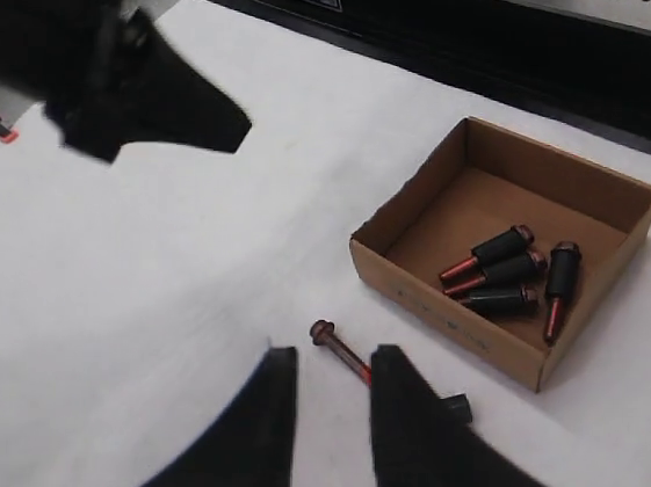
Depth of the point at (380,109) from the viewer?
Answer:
0.542 meters.
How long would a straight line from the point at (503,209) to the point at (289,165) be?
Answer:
0.197 meters.
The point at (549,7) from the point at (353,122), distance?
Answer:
0.196 meters.
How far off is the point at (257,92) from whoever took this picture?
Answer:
0.595 meters.
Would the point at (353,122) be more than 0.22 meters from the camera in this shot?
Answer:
Yes.
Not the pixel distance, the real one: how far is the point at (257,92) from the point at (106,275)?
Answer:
0.243 meters.
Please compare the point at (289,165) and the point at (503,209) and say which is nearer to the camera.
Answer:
The point at (503,209).
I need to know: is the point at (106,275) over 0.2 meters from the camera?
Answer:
Yes.
